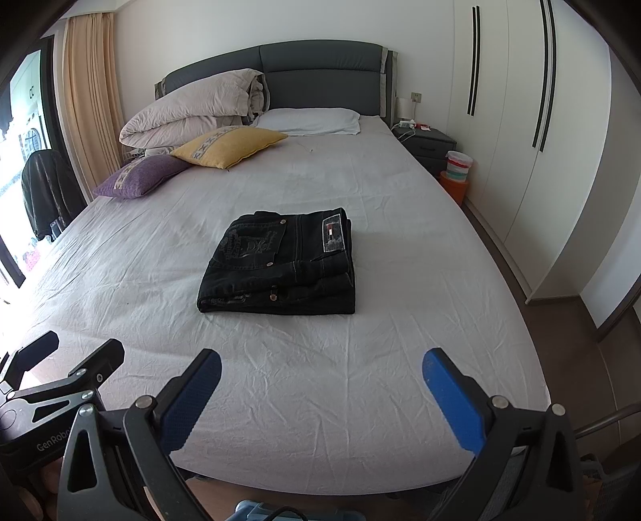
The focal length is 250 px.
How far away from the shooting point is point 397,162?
84.1 cm

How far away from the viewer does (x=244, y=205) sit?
1.972 ft

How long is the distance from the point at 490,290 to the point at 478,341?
128 millimetres

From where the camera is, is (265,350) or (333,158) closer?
(265,350)

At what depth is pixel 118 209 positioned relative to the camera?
71.9 cm

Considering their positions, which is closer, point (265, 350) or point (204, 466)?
point (204, 466)

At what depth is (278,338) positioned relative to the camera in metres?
0.323

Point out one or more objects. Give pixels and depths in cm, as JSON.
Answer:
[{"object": "white bed sheet", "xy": [401, 249], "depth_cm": 45.6}, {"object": "nightstand", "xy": [429, 144], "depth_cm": 149.6}, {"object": "bucket", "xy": [457, 164], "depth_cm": 140.0}]

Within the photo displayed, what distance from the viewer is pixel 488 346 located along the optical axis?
11.71 inches

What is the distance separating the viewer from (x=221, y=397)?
0.848 ft

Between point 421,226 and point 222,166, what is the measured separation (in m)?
0.766

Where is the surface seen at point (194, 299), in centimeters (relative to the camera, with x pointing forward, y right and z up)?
(37.4, -21.3, -3.4)

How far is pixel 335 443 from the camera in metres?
0.223

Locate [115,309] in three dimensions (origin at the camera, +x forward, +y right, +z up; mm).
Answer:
(355, -405, -61)

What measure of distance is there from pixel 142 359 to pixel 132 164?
3.313ft

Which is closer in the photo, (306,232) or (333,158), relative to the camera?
(306,232)

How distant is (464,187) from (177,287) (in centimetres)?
183.1

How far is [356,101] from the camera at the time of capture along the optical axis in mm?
1480
